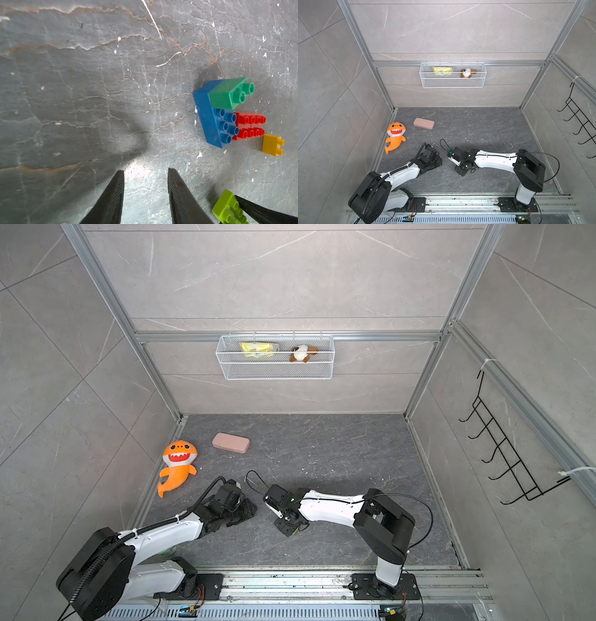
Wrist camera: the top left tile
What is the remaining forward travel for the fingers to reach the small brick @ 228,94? 3.5 centimetres.
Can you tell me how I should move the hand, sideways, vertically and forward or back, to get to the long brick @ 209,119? 6.8 centimetres to the right; 1.6 centimetres up; 5.1 centimetres forward.
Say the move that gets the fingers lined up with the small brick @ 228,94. 6.9 centimetres to the right; 4.9 centimetres up.
